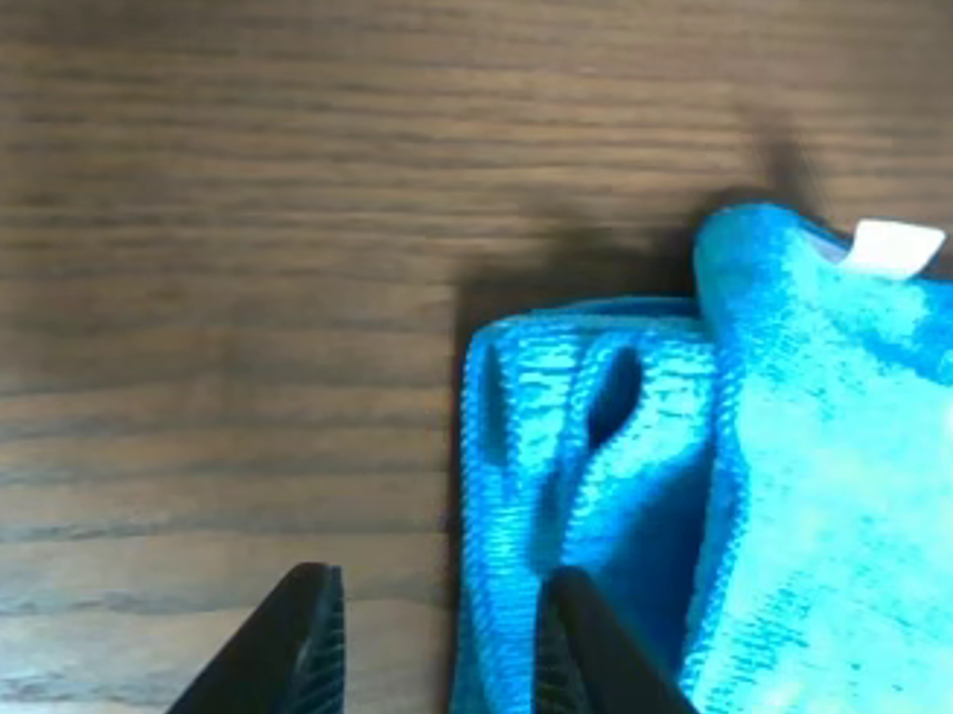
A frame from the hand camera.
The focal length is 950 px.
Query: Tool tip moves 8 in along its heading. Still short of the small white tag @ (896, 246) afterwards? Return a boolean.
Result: False
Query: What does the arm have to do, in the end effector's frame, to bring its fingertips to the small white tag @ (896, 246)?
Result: It's 0.117 m to the right, 0.026 m down and 0.146 m forward in the gripper's frame.
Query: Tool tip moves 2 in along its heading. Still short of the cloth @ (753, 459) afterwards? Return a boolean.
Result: True
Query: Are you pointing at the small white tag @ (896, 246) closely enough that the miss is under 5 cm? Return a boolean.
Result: False
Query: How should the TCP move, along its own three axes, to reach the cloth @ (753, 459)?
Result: Using the gripper's own axes, the move from the fingertips to the cloth @ (753, 459) is 0.068 m to the right, 0.049 m down and 0.090 m forward.
